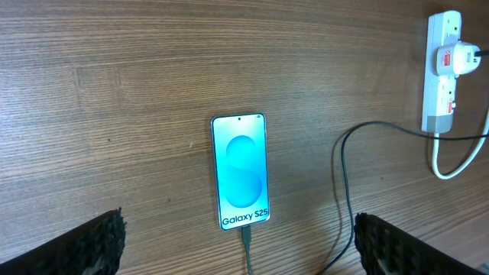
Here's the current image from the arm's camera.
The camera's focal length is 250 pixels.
(1) Asked to hand over the left-hand one of the two as seen in the picture, which would you give, the phone or the white power strip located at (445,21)?
Solution: The phone.
(2) Coming at the phone from the side opposite the white power strip: is that the left or right in the camera image?
Solution: Left.
(3) Reading the picture as a north-up map, is the white power strip further north than the phone?
Solution: Yes.
